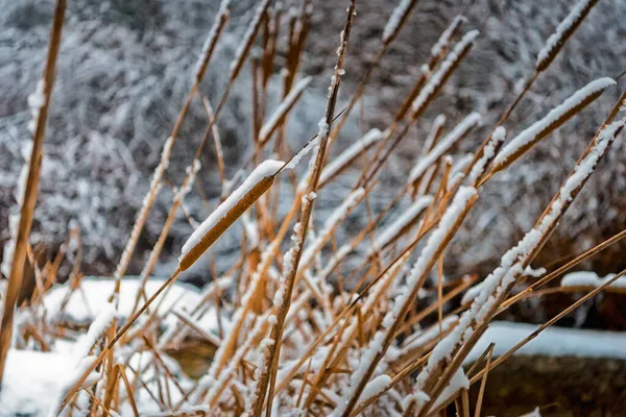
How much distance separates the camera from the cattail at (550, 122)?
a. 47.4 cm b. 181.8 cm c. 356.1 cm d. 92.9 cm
d. 92.9 cm
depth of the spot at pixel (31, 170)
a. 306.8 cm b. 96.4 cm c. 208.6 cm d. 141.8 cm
b. 96.4 cm
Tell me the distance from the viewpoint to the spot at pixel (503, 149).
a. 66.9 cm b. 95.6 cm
b. 95.6 cm
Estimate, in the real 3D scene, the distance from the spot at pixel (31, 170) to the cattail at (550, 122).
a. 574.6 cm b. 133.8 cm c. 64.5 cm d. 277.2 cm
c. 64.5 cm
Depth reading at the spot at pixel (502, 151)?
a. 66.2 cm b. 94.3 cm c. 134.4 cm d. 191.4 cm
b. 94.3 cm
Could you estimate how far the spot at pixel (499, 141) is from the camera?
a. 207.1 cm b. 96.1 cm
b. 96.1 cm
